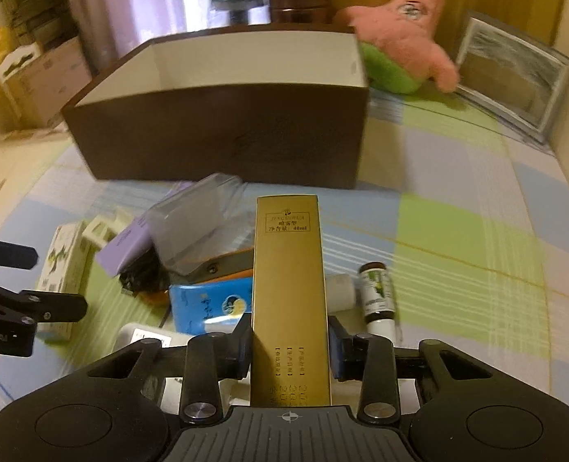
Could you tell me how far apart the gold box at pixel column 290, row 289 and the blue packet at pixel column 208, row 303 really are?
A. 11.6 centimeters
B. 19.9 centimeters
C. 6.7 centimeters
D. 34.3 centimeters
A.

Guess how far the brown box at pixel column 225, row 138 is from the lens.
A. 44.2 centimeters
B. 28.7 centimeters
B.

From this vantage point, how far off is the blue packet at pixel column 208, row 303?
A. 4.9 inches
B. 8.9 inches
B.

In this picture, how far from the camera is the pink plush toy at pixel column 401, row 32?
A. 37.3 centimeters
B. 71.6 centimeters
A.

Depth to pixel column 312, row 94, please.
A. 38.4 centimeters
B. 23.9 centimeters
B.

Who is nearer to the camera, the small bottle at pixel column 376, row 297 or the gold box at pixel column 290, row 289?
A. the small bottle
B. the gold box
B.

